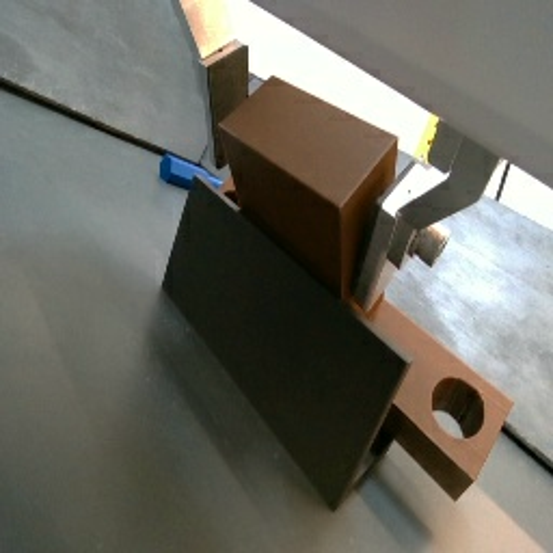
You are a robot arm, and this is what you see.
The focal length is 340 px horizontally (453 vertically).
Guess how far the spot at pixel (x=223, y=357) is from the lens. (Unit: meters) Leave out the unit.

0.153

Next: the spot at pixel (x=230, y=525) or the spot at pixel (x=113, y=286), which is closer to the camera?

spot at pixel (x=230, y=525)

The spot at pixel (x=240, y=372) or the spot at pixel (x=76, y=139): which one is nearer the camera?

spot at pixel (x=240, y=372)

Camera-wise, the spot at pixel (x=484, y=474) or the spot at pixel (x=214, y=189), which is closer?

spot at pixel (x=214, y=189)

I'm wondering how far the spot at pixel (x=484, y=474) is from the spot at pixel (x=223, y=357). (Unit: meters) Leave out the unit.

0.171

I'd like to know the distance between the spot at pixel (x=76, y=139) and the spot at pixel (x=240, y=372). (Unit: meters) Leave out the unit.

0.274

